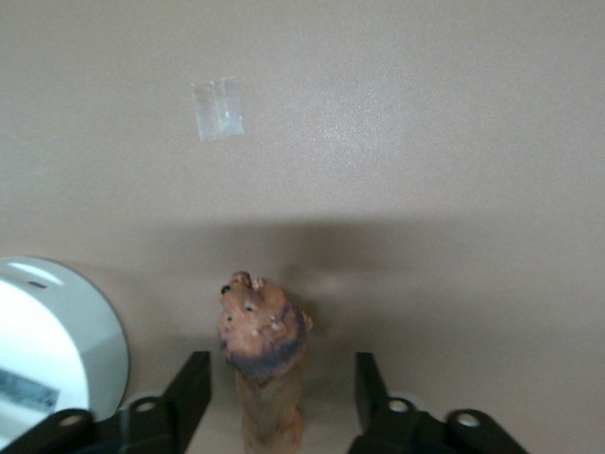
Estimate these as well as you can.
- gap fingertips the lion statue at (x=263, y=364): 1.4 inches
